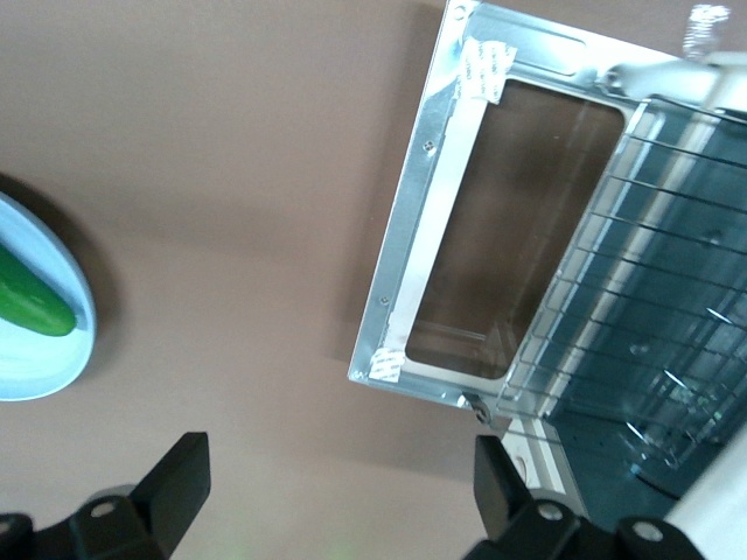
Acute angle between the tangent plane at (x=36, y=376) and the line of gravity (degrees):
57
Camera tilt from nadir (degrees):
28
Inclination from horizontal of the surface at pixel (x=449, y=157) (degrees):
1
